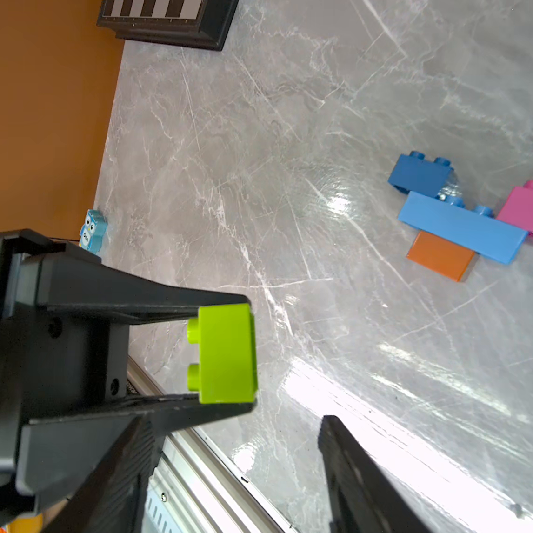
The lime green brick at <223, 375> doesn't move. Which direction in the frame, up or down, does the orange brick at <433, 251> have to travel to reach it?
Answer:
Down.
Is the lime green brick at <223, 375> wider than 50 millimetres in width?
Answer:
No.
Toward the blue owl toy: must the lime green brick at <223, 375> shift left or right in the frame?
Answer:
Left.
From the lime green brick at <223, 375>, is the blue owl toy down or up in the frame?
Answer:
Up.
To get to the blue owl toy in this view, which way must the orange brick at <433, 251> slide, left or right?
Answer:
Left.
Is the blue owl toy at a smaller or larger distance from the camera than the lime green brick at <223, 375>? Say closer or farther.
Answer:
Farther.
